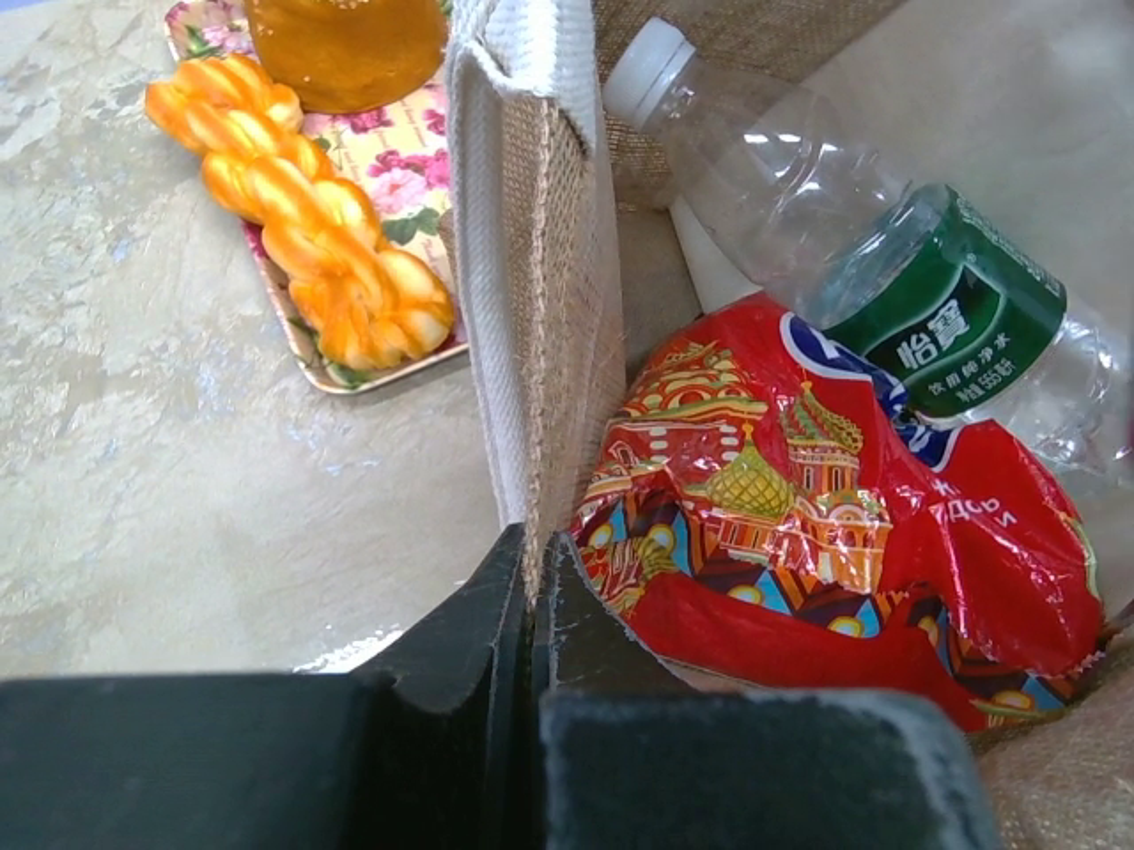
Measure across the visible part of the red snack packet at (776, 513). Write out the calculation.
Real size ≈ 13.2 cm
Edge pixels: (610, 422), (1078, 678)
Size in the image = √((1078 − 610)² + (678 − 422)²) = 533 px
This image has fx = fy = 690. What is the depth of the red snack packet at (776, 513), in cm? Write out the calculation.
Depth = focal length × real size ÷ size in the image = 690 × 13.2 ÷ 533 = 17.1 cm
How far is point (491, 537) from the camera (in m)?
0.33
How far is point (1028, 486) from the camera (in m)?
0.18
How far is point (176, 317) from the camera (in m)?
0.36
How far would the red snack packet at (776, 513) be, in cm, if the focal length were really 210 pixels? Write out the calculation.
Depth = focal length × real size ÷ size in the image = 210 × 13.2 ÷ 533 = 5.2 cm
